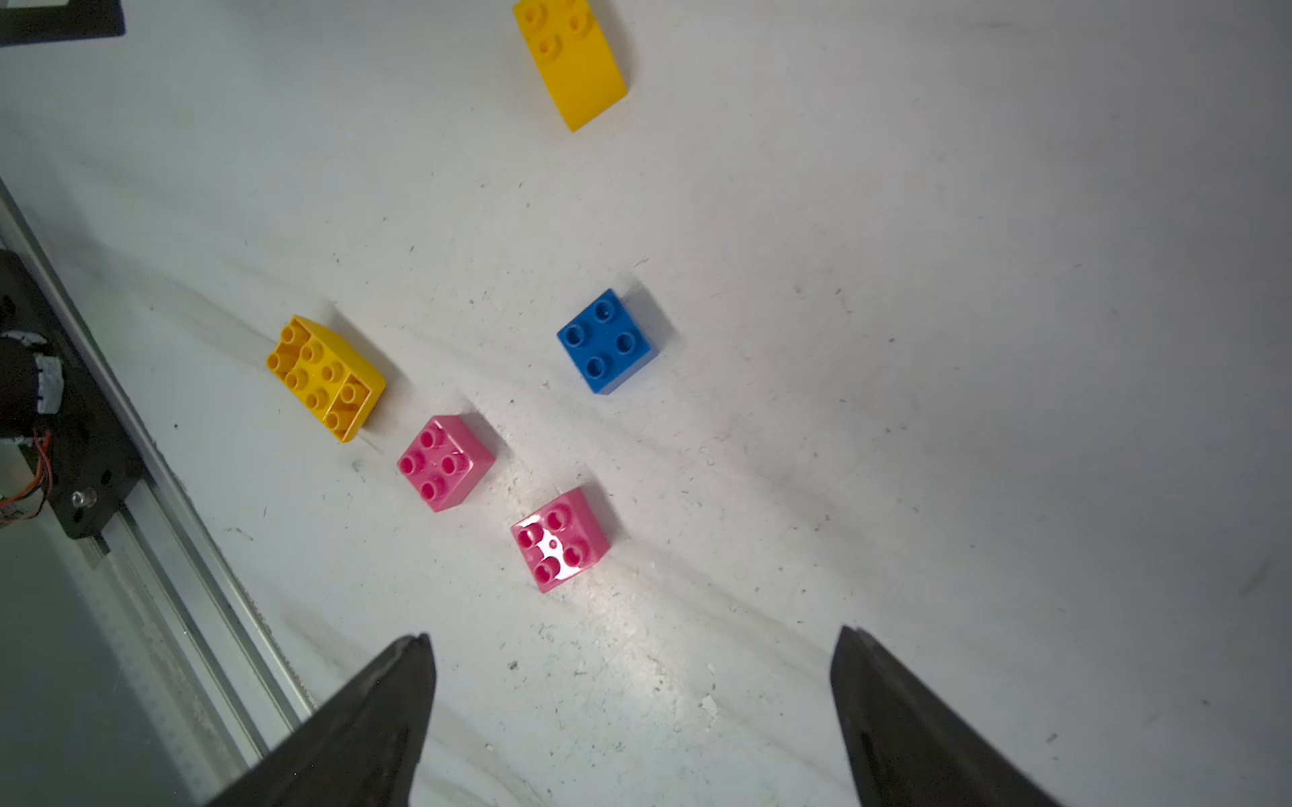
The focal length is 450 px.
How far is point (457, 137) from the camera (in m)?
0.236
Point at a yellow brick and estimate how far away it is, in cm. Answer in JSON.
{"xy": [567, 82], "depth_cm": 20.5}
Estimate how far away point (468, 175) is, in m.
0.234
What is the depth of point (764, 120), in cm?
19.9
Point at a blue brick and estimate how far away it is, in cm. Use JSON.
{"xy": [607, 346], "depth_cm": 19.5}
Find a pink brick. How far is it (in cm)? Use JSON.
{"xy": [446, 460], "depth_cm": 21.1}
